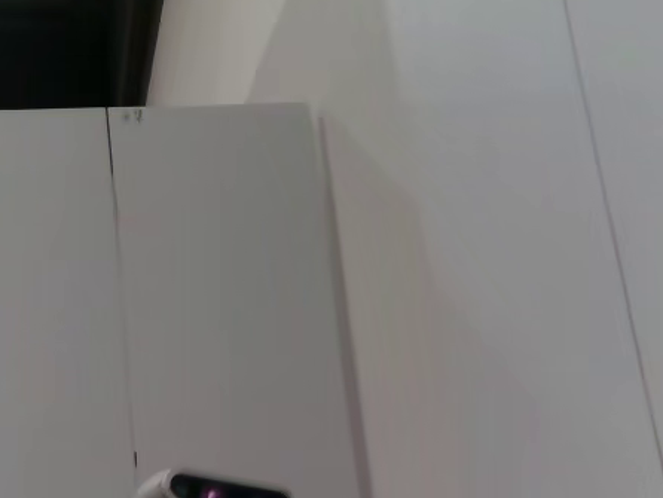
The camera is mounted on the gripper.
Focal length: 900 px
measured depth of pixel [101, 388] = 142.5 centimeters
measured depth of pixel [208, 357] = 146.2 centimeters
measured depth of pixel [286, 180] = 155.4 centimeters
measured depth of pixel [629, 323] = 79.8 centimeters
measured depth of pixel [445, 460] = 117.7 centimeters
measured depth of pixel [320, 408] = 146.7 centimeters
